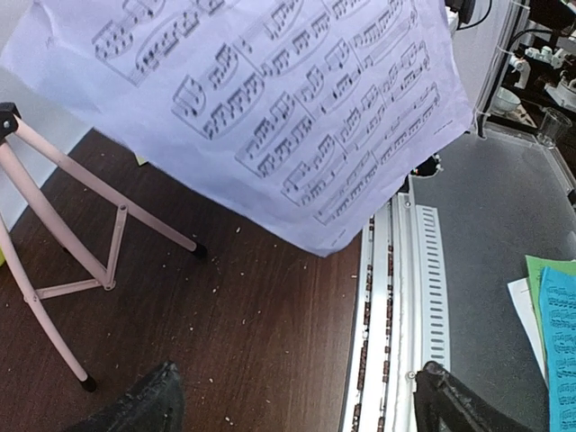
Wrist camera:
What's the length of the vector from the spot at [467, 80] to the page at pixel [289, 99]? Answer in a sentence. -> I get 66.8 cm.
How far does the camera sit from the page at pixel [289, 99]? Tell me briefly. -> 13.9 cm.
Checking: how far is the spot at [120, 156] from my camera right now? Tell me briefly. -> Roughly 57.8 cm.
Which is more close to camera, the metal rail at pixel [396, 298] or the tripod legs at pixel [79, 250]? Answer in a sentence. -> The tripod legs are closest.
